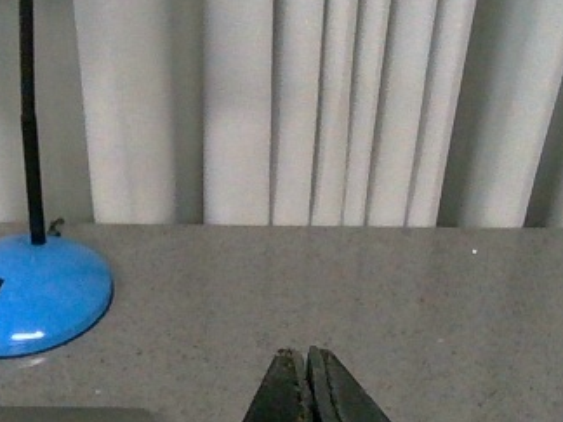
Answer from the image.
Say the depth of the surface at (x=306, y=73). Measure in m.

Around 0.558 m.

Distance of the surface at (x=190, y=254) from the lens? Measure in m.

Around 0.593 m.

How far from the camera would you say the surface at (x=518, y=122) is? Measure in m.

Around 0.608 m.

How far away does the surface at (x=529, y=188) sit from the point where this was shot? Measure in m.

Around 0.648 m.

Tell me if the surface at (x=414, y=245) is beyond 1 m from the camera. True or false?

False.

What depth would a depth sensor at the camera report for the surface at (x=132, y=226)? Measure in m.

Around 0.629 m.

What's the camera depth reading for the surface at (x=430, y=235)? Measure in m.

Around 0.639 m.

